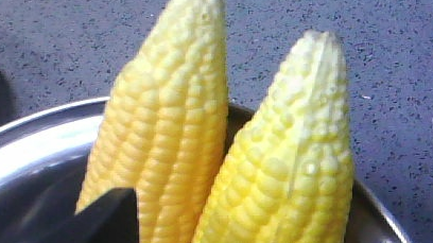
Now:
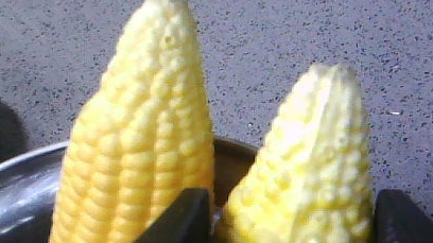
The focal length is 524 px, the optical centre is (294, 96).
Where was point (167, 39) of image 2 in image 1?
[203, 16]
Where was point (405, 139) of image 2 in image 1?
[374, 121]
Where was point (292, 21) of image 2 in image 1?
[277, 7]
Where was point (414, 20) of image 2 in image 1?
[388, 15]
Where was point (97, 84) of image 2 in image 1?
[86, 51]
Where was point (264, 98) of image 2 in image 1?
[248, 76]
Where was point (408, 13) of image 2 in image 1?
[383, 8]
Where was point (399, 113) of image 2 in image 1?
[370, 97]
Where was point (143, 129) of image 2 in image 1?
[178, 88]
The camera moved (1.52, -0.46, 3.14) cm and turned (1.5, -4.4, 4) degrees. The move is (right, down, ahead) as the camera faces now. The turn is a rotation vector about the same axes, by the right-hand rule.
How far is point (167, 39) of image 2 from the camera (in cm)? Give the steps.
In image 1: (203, 16)
Lens distortion: small
With the camera's turn undone = (203, 16) rotated by (-1.5, 4.4, -4) degrees = (239, 36)
Disparity in x = 239 - 167 = 72 px
Pixels from centre = 239 - 294 = -55 px
Depth = (focal length * move right - pixels from centre * move ahead) / disparity = (524 * 1.52 - (-55) * 3.14) / 72 = (796.48 - (-172.7)) / 72 = 969.18 / 72 = 13.5 cm
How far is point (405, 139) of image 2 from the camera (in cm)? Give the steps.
In image 1: (374, 121)
Lens distortion: small
With the camera's turn undone = (374, 121) rotated by (-1.5, 4.4, -4) degrees = (418, 128)
Disparity in x = 418 - 405 = 13 px
Pixels from centre = 418 - 294 = 124 px
Depth = (focal length * move right - pixels from centre * move ahead) / disparity = (524 * 1.52 - 124 * 3.14) / 13 = (796.48 - 389.36) / 13 = 407.12 / 13 = 31.3 cm
